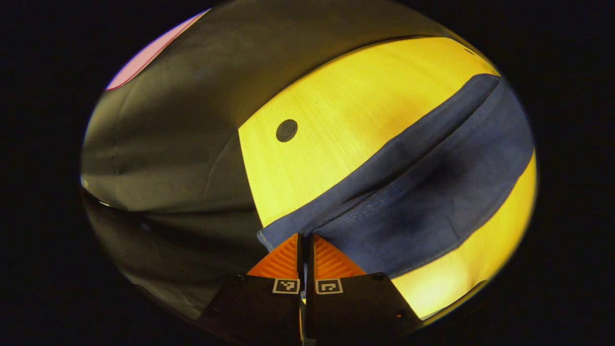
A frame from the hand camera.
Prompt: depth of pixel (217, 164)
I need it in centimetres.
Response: Approx. 39.6 cm

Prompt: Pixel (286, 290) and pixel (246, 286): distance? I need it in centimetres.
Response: Approx. 2.1 cm

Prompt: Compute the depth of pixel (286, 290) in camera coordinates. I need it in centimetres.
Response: Approx. 5.5 cm

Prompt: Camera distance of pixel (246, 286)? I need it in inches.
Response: Approx. 2.2 in

